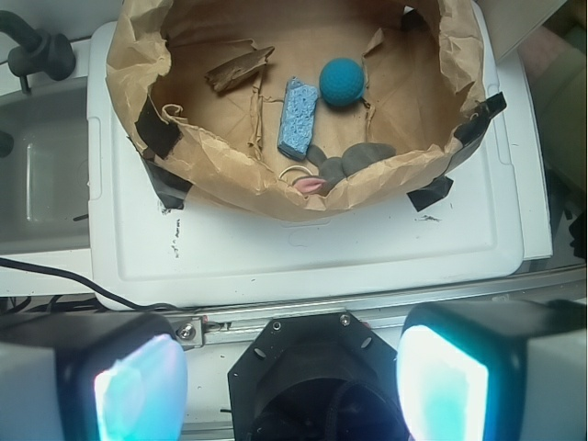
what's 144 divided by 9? 16
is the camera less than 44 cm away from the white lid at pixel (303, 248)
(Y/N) Y
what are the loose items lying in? an open brown paper bag
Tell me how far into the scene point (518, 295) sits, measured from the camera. 26.4 cm
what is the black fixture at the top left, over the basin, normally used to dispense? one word Water
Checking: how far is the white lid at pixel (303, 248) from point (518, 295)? 20.5 cm
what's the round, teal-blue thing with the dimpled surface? a ball
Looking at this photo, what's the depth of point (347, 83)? 25.3 cm
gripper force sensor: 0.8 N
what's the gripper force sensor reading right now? The gripper force sensor reads 0.8 N.
